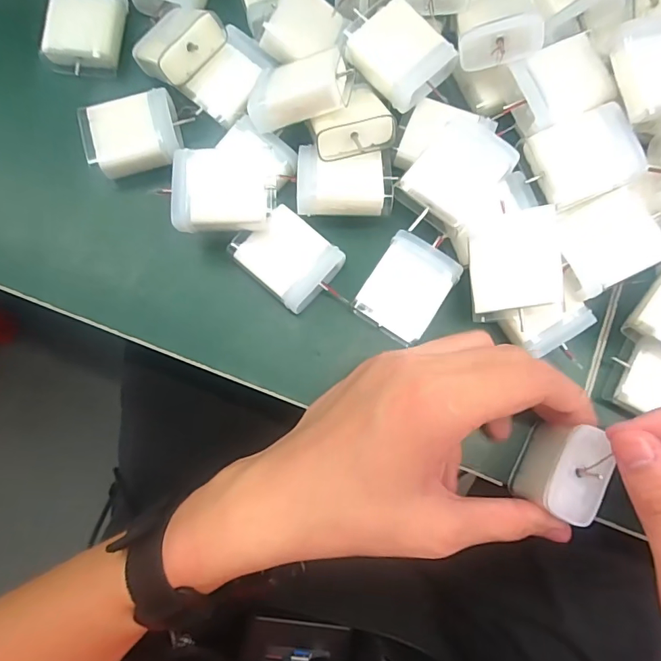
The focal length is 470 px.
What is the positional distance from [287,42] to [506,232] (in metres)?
0.158

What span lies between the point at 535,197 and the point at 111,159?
0.773 ft

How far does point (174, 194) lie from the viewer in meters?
0.235

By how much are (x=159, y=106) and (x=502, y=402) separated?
0.239 m

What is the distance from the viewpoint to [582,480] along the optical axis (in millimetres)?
200

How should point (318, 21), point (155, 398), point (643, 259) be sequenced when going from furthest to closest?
point (155, 398) → point (318, 21) → point (643, 259)

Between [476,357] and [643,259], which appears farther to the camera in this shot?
[643,259]

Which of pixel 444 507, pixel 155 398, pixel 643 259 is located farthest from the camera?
pixel 155 398

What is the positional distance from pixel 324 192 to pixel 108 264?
0.130 meters

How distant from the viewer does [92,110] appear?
0.265 meters

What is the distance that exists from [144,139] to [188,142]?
0.088 feet

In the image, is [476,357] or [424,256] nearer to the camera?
[476,357]

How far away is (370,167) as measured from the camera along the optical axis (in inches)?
9.93

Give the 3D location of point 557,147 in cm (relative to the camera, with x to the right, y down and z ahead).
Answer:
(11.8, -9.5, 24.2)

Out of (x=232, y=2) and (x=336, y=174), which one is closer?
(x=336, y=174)

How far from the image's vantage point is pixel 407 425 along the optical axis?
18.6 cm

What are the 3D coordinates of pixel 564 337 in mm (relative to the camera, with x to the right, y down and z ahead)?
(121, 4, 241)

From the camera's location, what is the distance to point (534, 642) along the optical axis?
354 mm

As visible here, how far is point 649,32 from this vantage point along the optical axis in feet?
0.746

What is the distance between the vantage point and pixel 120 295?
0.263m

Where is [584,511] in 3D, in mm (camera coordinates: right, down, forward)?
(107, 76, 196)

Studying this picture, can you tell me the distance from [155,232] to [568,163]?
22.7 centimetres

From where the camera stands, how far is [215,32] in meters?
0.253
